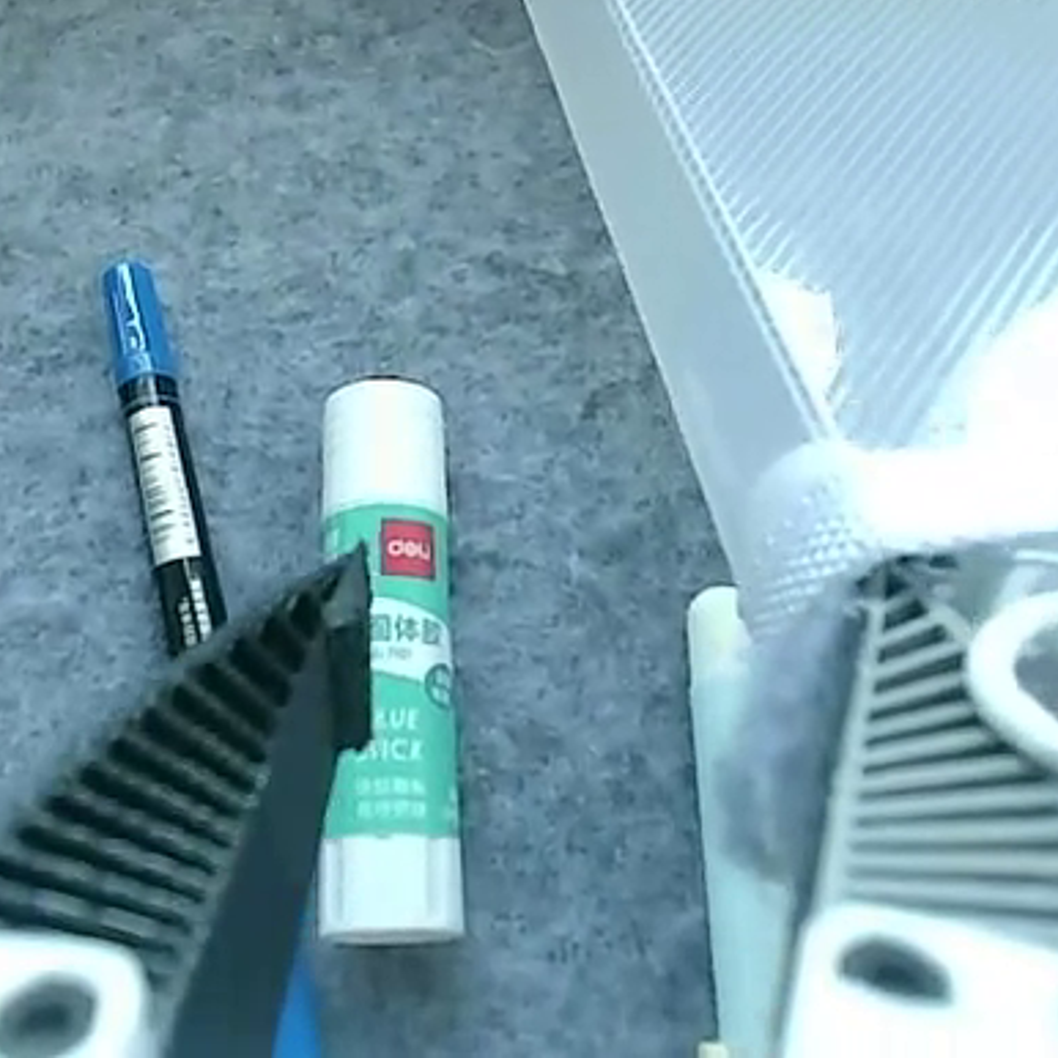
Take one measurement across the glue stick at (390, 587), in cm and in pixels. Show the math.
Actual size: about 8.5 cm
Edge pixels: (390, 379), (390, 944)
Apparent size = 944 - 379 = 565 px
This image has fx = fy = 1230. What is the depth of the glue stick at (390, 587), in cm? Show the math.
Depth = focal length * actual size / apparent size = 1230 * 8.5 / 565 = 18.5 cm
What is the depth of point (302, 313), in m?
0.235
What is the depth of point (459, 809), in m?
0.179
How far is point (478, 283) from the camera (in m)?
0.236
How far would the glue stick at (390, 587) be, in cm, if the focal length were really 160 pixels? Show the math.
Depth = focal length * actual size / apparent size = 160 * 8.5 / 565 = 2.4 cm
